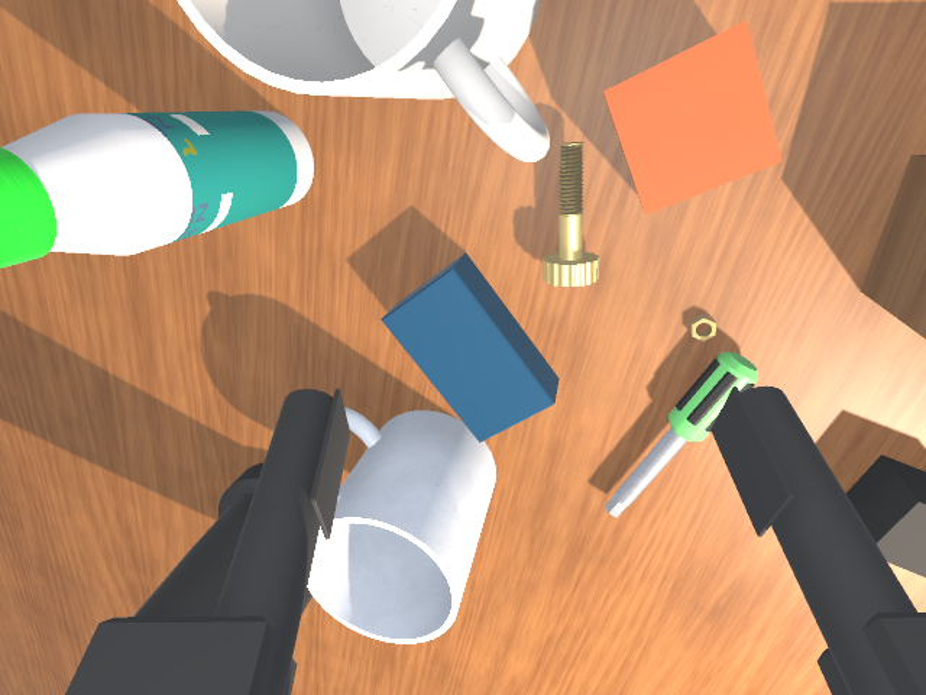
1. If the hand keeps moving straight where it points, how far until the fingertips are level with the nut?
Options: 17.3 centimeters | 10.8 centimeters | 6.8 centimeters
10.8 centimeters
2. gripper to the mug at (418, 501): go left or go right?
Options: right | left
left
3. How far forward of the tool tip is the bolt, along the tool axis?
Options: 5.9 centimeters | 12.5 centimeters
12.5 centimeters
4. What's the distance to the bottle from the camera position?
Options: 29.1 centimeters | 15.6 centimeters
15.6 centimeters
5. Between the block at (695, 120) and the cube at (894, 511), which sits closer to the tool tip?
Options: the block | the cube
the block
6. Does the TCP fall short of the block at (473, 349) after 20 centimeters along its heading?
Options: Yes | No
No
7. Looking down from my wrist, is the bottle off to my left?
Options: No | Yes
Yes
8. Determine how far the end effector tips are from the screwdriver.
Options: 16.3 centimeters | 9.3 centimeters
16.3 centimeters
